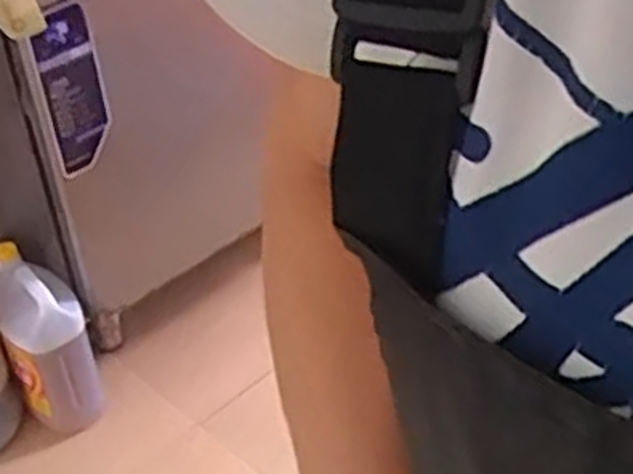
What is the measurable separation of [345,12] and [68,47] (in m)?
1.235

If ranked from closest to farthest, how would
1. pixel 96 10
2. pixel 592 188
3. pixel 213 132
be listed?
1. pixel 592 188
2. pixel 96 10
3. pixel 213 132

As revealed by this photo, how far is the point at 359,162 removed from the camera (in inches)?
7.89

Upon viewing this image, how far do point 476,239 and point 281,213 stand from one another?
0.587 feet

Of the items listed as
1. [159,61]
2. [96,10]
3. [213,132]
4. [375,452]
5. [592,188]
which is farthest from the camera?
[213,132]

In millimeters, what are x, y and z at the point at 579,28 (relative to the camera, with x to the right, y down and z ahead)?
(44, -35, 167)

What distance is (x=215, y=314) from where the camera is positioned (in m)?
1.822

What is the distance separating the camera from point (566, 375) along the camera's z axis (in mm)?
173

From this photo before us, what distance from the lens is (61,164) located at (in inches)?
56.34

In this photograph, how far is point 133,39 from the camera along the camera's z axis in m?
1.457

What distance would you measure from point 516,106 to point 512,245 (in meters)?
0.025

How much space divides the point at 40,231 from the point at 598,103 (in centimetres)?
183.5

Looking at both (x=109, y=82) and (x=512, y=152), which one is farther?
(x=109, y=82)

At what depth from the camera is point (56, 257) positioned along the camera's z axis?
5.371 feet

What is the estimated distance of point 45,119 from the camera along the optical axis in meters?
1.377

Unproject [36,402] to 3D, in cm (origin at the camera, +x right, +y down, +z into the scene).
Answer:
(-47.5, 28.1, 160.8)

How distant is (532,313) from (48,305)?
4.677ft

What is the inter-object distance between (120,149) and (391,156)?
1.363 meters

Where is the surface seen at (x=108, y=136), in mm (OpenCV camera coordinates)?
(-322, -155, 1483)

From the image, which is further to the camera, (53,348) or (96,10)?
(53,348)

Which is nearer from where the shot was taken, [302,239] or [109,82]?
[302,239]

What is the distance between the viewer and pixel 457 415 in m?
0.193

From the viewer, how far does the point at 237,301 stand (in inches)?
71.96
